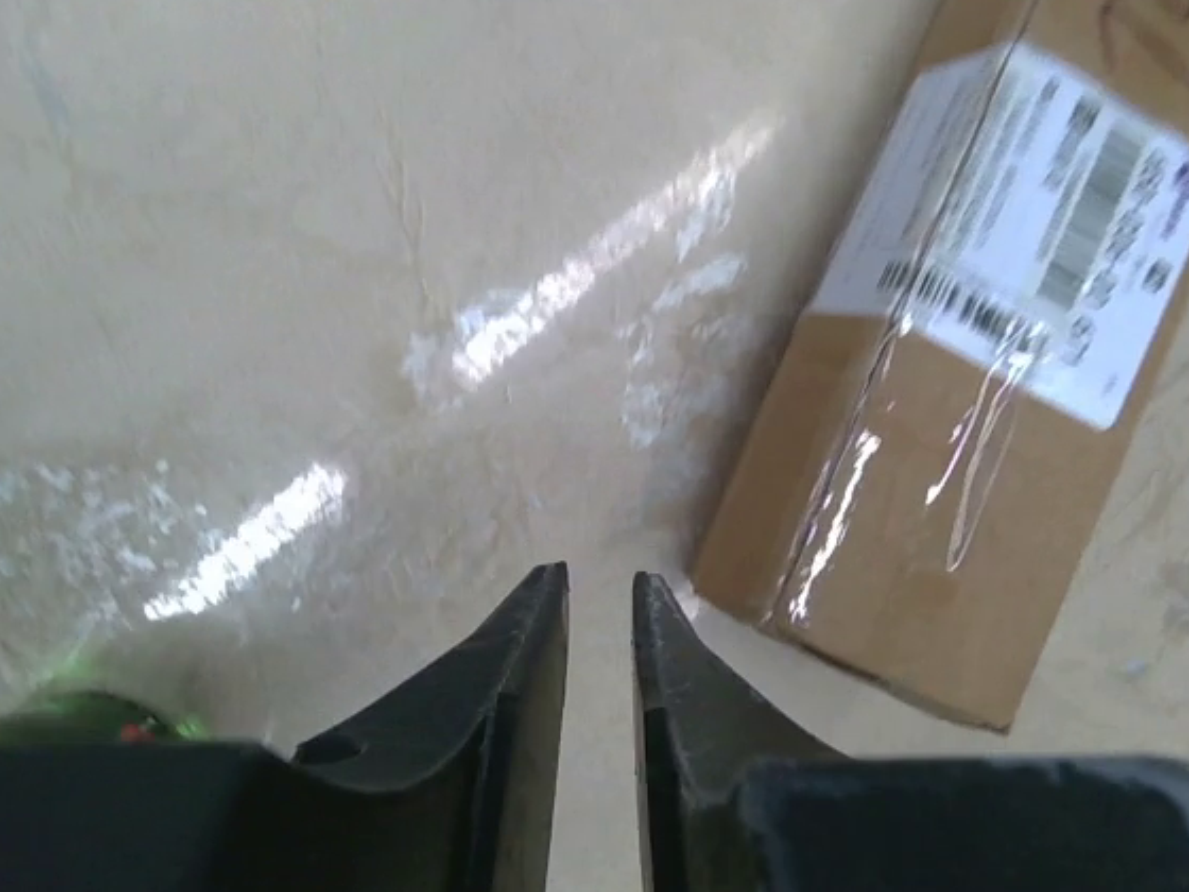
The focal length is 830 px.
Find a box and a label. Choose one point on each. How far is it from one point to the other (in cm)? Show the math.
Box: at (916, 498), depth ≈ 20.0 cm
Label: at (1052, 221), depth ≈ 20.2 cm
Offset in the image plane ≈ 7.6 cm
Depth offset = 20.2 − 20.0 = 0.2 cm
Straight-line distance = √(offset in the image plane² + depth offset²) = √(7.6² + 0.2²) = 7.6 cm
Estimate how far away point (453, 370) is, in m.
0.249
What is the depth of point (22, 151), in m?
0.226
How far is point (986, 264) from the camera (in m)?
0.200
